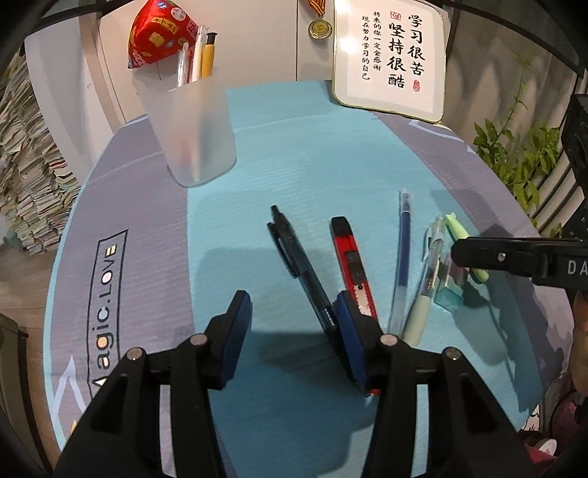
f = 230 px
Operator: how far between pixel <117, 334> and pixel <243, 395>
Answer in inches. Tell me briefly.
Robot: It comes to 4 inches.
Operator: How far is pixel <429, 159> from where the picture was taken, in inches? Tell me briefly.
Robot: About 9 inches.
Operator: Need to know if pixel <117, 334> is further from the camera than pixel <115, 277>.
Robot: no
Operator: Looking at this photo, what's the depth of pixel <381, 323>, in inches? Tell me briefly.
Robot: Roughly 5 inches.
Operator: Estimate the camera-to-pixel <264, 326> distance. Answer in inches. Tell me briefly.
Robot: The depth is 5 inches.
